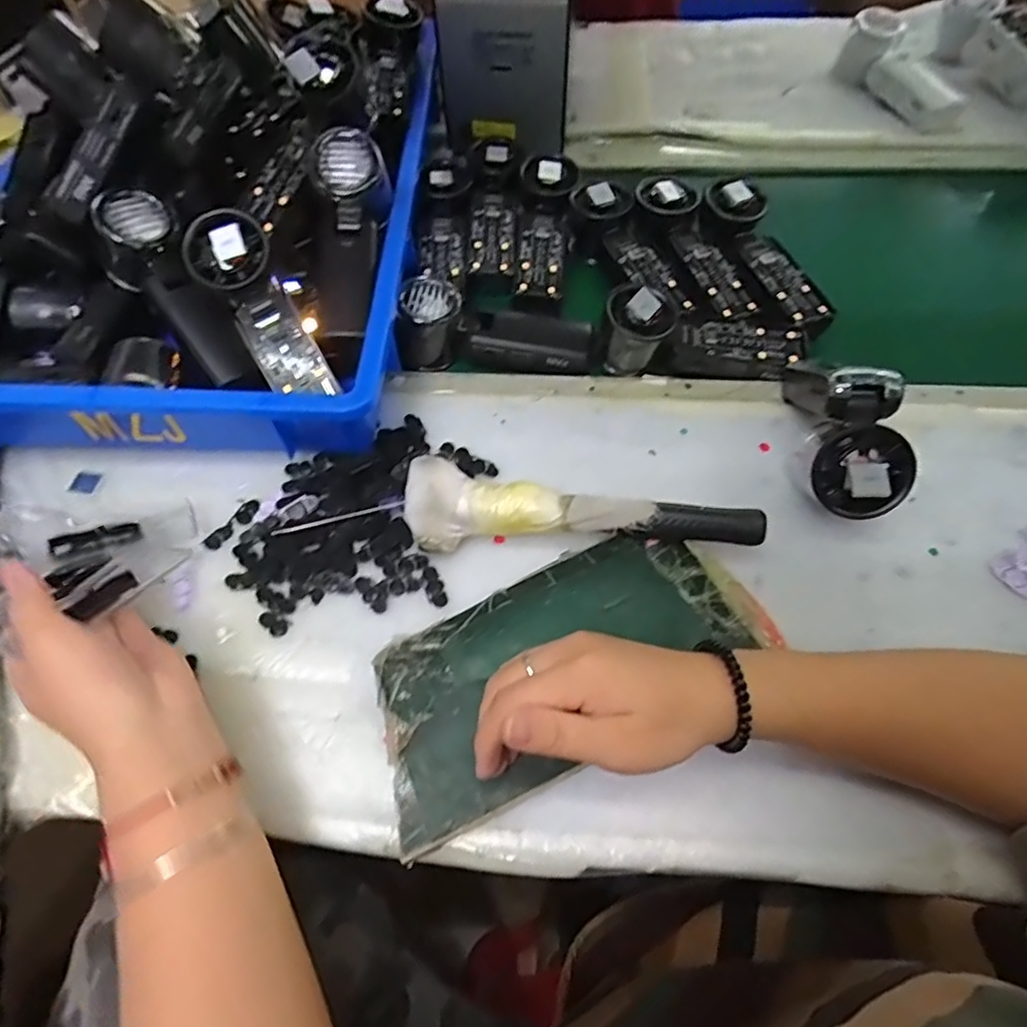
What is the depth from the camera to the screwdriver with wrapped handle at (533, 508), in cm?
39.3
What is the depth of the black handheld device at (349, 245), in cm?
45.1
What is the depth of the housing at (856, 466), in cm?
35.9
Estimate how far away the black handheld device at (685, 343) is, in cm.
46.7
